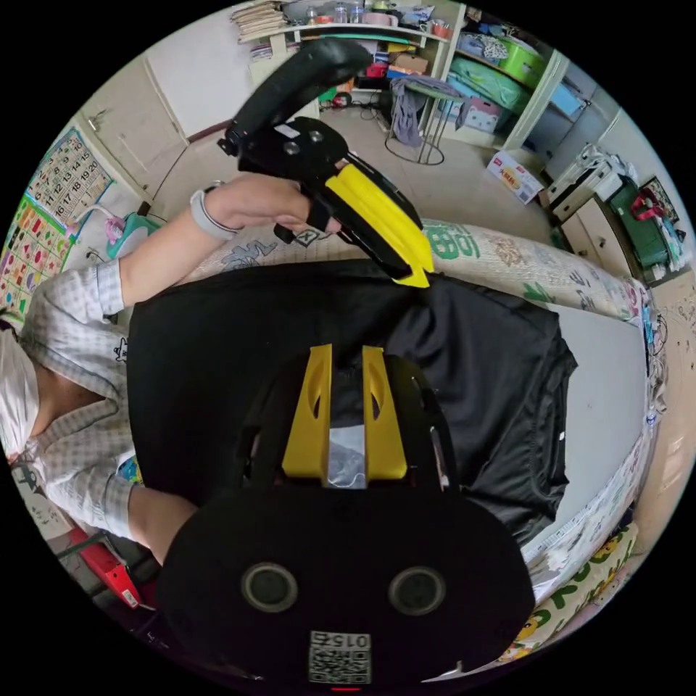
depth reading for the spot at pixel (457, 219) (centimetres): 91.9
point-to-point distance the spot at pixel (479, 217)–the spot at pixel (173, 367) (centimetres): 152.0
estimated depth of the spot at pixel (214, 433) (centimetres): 21.1
